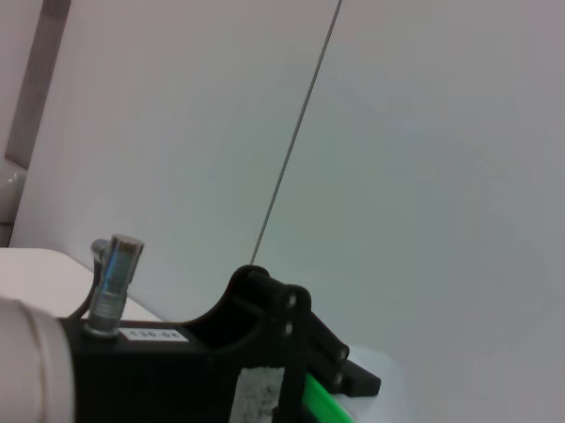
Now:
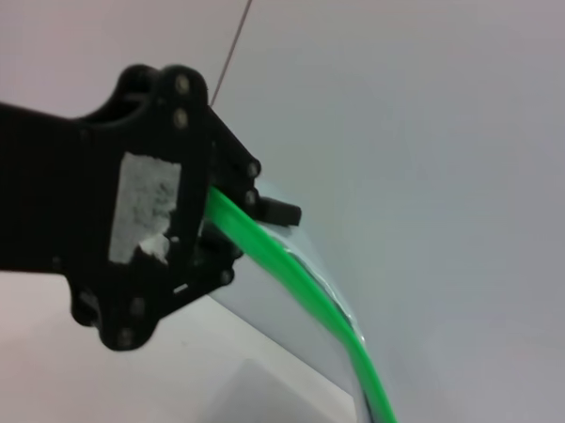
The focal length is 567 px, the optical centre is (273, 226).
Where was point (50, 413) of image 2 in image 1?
out of view
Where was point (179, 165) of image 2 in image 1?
[283, 369]
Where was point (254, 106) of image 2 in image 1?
[310, 210]
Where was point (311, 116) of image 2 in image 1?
[368, 220]
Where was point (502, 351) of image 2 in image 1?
out of view
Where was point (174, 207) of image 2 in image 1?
[276, 404]
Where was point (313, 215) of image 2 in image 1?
[376, 318]
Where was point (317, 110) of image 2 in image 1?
[374, 214]
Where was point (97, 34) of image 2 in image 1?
[155, 143]
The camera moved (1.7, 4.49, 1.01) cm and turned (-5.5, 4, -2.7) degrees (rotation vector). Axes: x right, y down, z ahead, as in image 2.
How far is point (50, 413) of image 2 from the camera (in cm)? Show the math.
Match in image 1: out of view, so can't triangulate
Depth ≈ 30.9 cm
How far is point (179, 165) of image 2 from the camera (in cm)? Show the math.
Match in image 1: (283, 369)
Lens distortion: small
Without the rotation = (283, 369) rotated by (5.5, -4, 2.7) degrees = (238, 312)
Disparity in y = 312 − 165 = 147 px
Pixels from centre = 312 − 226 = 86 px
Depth = (focal length × move down − pixels from centre × move ahead) ÷ disparity = (567 × 4.49 − 86 × 1.01) ÷ 147 = (2545.83 − 86.86) ÷ 147 = 2458.97 ÷ 147 = 16.7 cm
